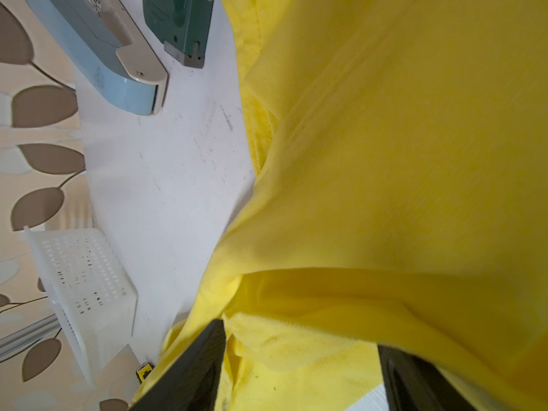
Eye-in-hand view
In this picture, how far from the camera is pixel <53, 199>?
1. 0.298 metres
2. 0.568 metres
2
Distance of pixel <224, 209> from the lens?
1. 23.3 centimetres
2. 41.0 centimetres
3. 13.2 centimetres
1
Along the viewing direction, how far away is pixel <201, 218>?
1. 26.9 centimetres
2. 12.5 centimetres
1
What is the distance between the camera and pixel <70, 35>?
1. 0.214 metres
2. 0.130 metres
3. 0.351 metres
1
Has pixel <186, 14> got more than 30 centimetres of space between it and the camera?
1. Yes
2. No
2
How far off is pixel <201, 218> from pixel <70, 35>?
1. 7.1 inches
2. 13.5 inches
1
